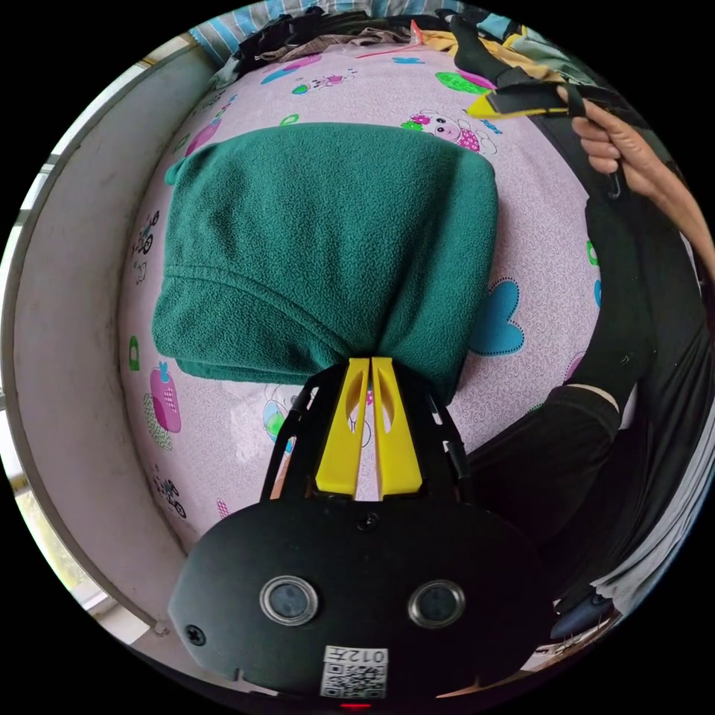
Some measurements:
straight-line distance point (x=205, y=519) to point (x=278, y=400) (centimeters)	50
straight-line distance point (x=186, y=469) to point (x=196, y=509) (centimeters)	16
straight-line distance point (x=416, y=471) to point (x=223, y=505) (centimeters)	50
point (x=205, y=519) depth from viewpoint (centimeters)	38
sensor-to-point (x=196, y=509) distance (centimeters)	38
